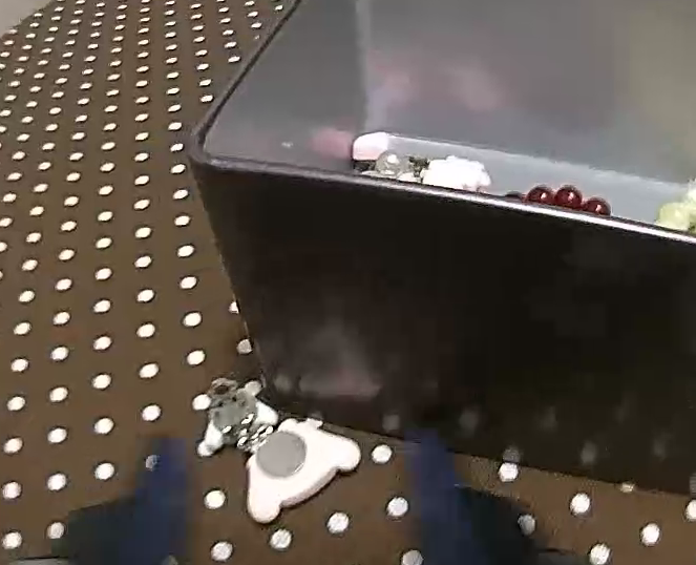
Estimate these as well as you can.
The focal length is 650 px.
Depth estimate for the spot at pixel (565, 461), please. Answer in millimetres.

120 millimetres.

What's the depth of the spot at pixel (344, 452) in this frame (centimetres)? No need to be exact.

13 centimetres.

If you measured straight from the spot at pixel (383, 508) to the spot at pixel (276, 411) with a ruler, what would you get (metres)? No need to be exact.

0.03 metres.

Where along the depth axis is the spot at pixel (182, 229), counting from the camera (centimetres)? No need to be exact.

18 centimetres.

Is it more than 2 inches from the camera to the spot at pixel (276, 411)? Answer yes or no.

Yes.

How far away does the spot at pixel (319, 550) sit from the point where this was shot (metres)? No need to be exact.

0.12 metres.

